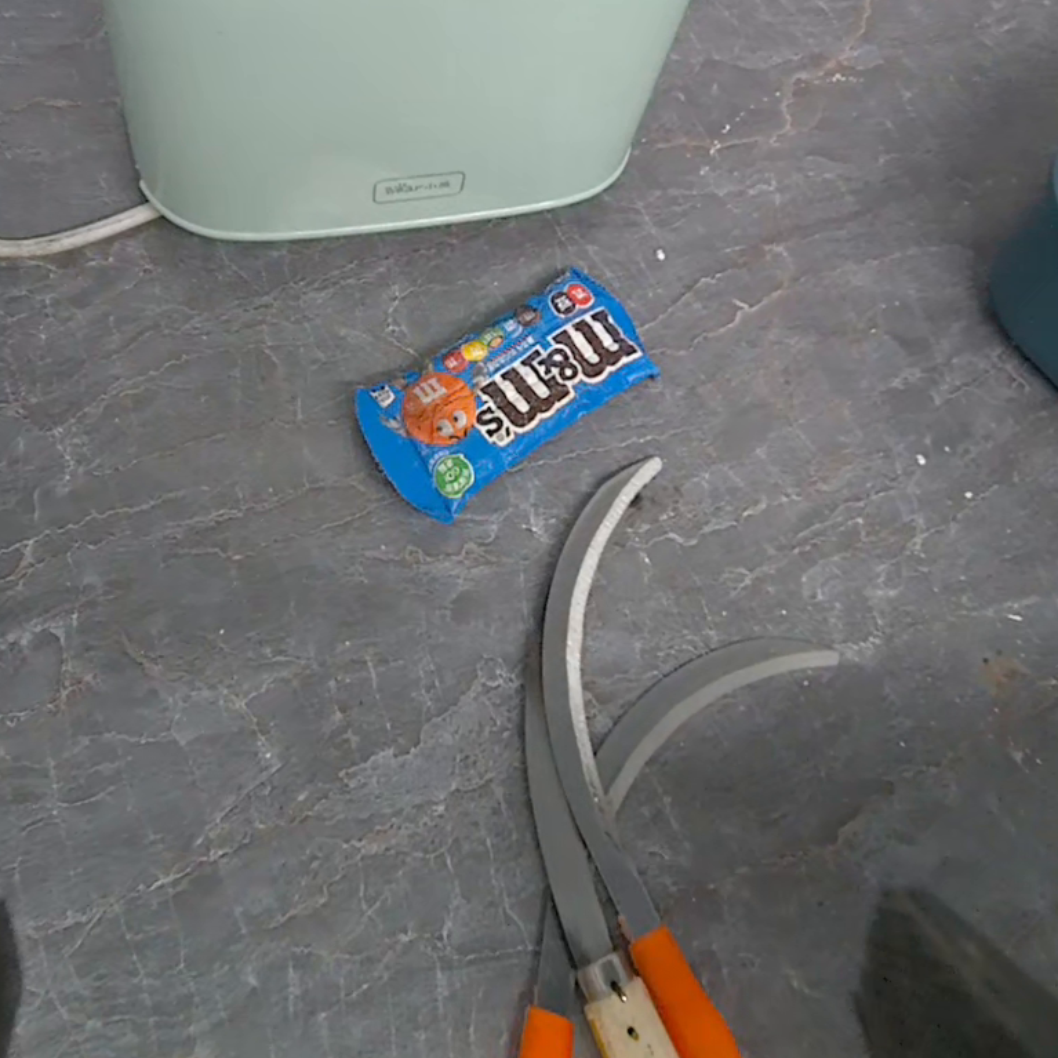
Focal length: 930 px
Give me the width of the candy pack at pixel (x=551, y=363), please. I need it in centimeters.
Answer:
Looks like 5.3 cm.
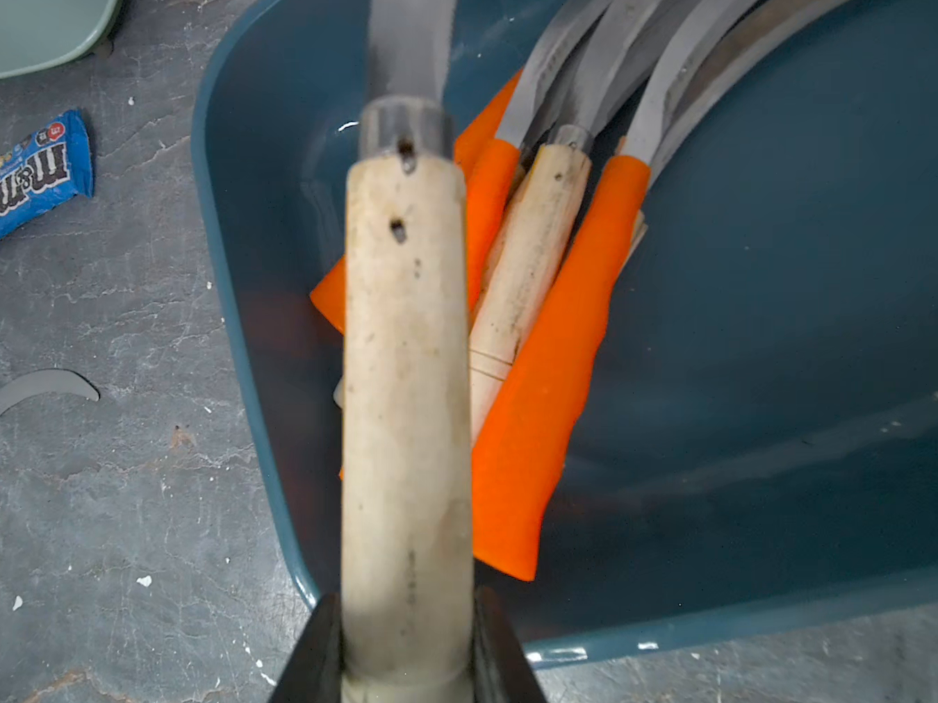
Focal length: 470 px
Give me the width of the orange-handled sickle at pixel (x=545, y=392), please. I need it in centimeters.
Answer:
Looks like 2.5 cm.
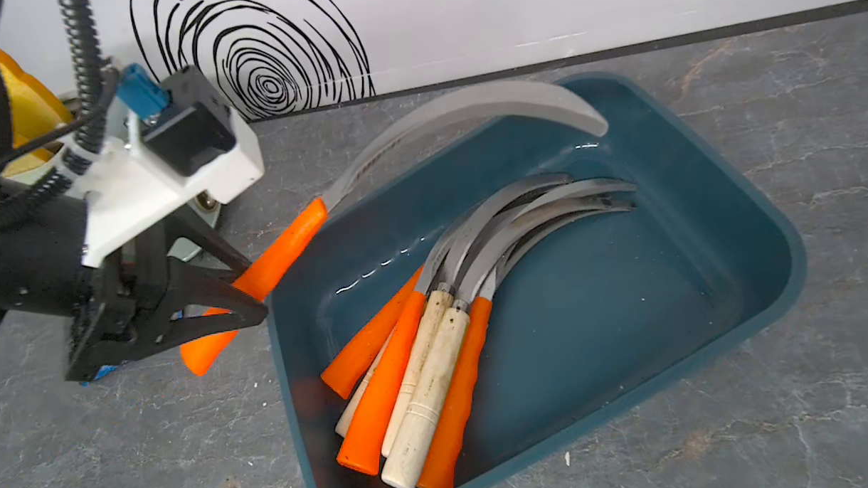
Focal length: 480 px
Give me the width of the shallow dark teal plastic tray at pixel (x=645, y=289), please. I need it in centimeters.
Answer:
Looks like 34.9 cm.
